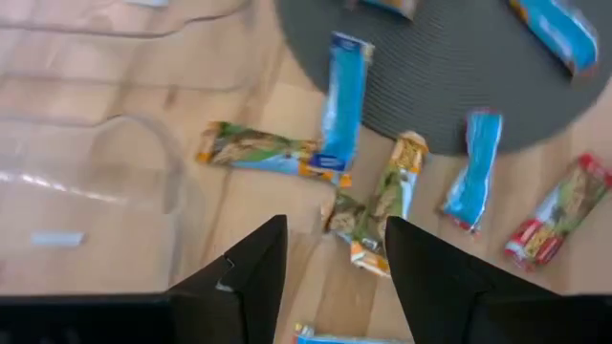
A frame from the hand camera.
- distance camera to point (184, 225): 0.251 m.
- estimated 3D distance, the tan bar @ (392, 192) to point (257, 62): 0.171 m.
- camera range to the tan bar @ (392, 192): 0.247 m.
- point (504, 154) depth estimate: 0.292 m.
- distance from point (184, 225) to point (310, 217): 0.103 m.
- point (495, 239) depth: 0.273 m.
